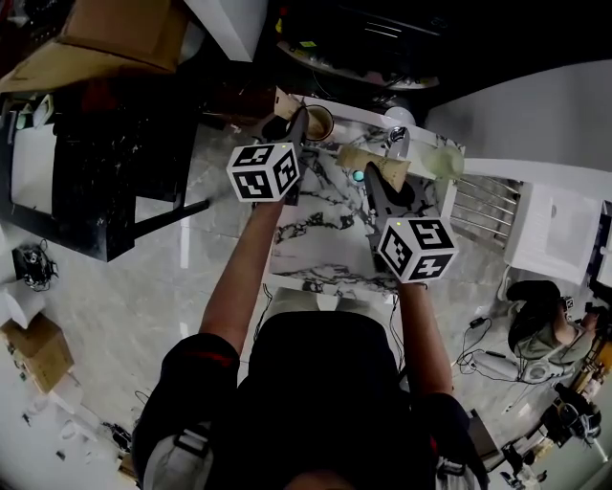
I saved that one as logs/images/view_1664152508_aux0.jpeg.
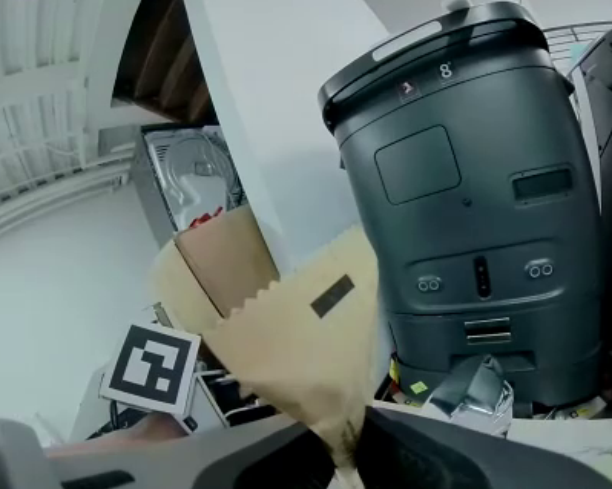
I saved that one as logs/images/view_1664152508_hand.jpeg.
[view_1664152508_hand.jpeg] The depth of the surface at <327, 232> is 72.1 cm.
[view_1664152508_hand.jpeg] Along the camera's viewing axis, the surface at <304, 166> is 71.2 cm out.
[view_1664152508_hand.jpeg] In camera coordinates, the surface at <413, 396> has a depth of 56.5 cm.
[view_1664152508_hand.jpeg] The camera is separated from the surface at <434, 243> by 43.4 cm.
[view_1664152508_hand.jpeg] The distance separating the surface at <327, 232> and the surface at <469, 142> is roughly 46.1 cm.
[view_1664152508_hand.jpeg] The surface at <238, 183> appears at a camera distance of 157.8 cm.
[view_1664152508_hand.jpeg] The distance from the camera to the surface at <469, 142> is 34.9 cm.
